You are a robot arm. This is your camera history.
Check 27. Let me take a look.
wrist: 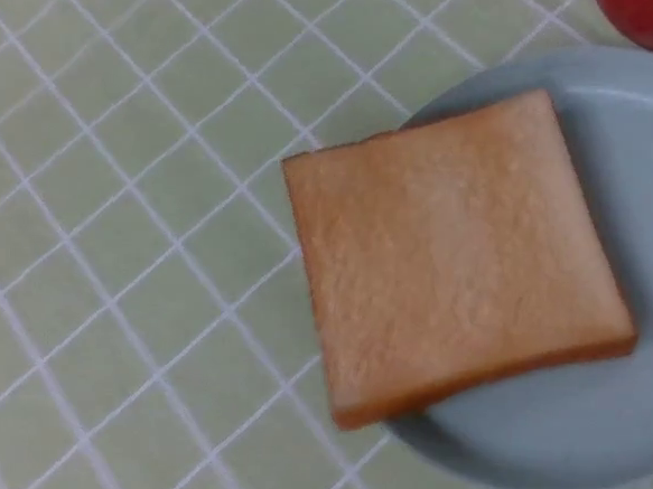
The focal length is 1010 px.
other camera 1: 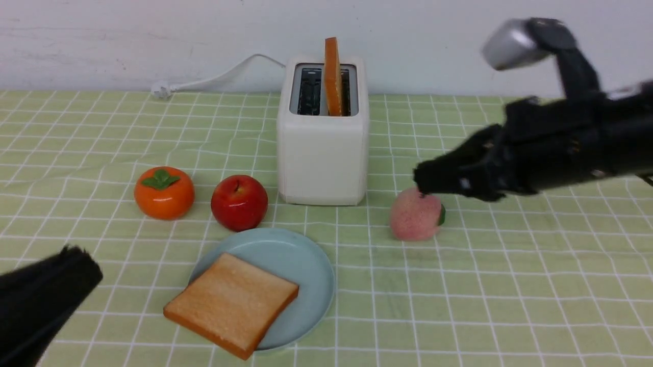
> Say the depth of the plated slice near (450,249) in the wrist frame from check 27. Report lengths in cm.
40.8 centimetres or so.
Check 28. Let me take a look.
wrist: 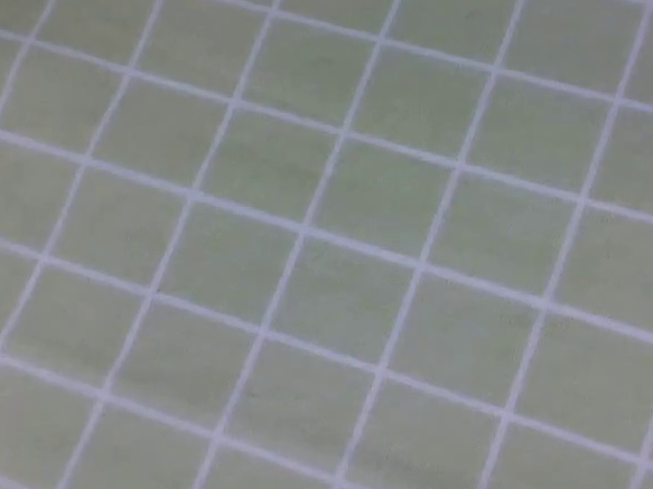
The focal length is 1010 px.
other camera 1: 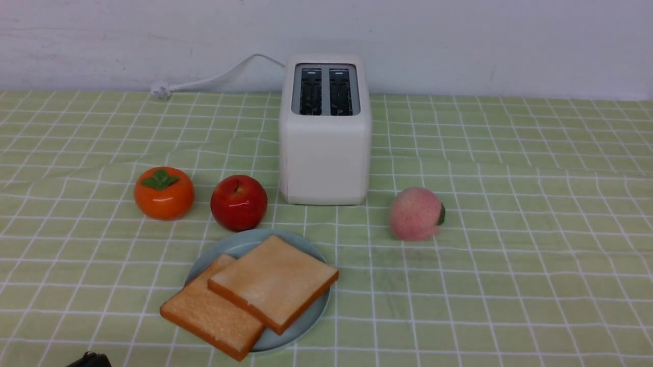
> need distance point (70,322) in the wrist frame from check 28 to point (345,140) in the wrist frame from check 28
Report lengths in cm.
It's about 12.7 centimetres.
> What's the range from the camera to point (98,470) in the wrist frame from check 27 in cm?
47.0 centimetres, roughly.
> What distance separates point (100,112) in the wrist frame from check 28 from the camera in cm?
About 42.5 centimetres from the camera.
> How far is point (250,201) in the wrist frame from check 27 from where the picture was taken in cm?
50.8 centimetres.
